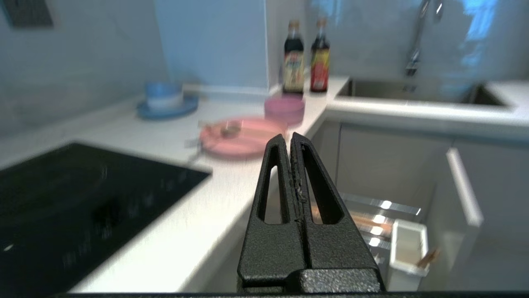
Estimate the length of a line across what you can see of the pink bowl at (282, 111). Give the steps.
Actual size ≈ 10.1 cm
Edge pixels: (265, 111), (304, 111)
Apparent size = 304 − 265 = 39 px
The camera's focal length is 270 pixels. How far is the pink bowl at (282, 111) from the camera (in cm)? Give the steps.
Distance from the camera = focal length × actual size ÷ apparent size = 270 × 10.1 ÷ 39 = 69.9 cm
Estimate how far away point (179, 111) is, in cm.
79.0
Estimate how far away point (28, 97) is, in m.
0.617
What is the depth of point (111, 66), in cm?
77.8
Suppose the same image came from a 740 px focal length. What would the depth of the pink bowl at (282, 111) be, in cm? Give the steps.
Distance from the camera = focal length × actual size ÷ apparent size = 740 × 10.1 ÷ 39 = 191.6 cm
